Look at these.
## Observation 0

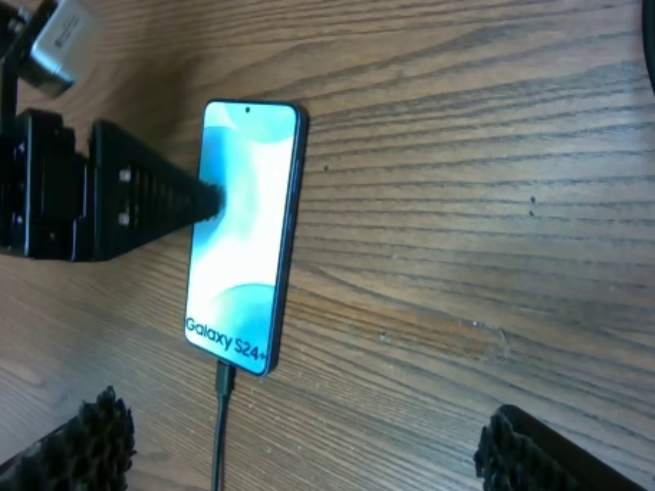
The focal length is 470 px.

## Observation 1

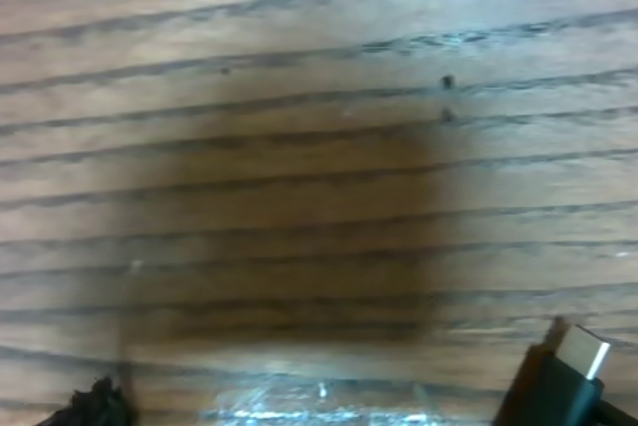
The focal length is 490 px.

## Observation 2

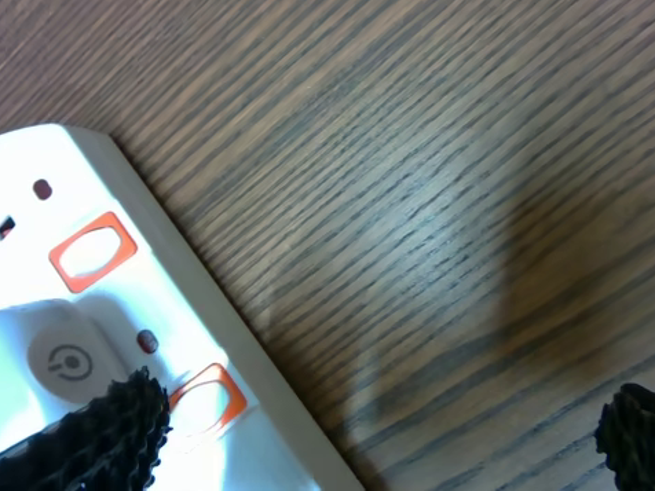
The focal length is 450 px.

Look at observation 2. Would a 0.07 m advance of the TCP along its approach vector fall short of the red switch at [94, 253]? no
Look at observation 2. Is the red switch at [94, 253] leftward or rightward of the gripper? For alignment with the red switch at [94, 253], the direction of travel is left.
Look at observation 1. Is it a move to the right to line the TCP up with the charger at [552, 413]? yes
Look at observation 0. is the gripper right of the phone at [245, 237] yes
